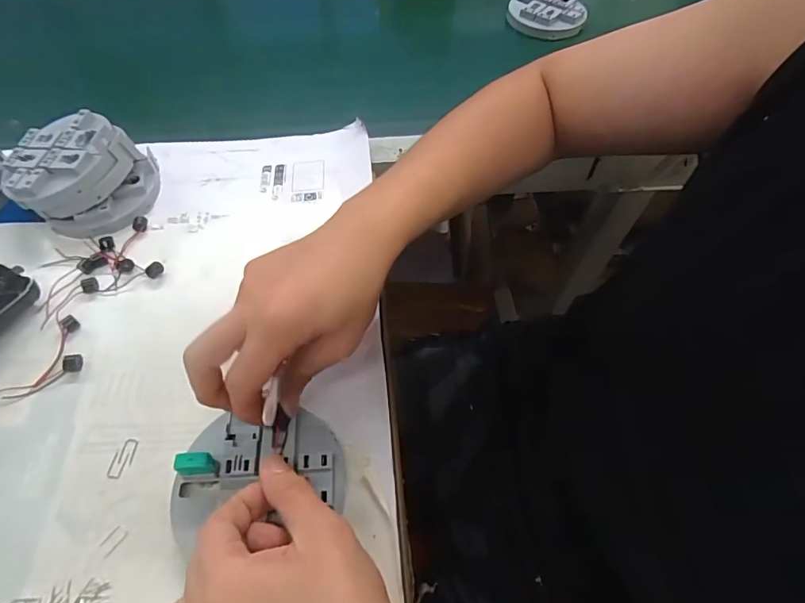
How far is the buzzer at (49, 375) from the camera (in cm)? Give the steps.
Opposite edges: (0, 397), (84, 359)
True size ≈ 6.8 cm
Apparent size = √((84 − 0)² + (397 − 359)²) = 92 px
Focal length ≈ 470 px
Distance = focal length × true size ÷ apparent size = 470 × 6.8 ÷ 92 = 34.7 cm
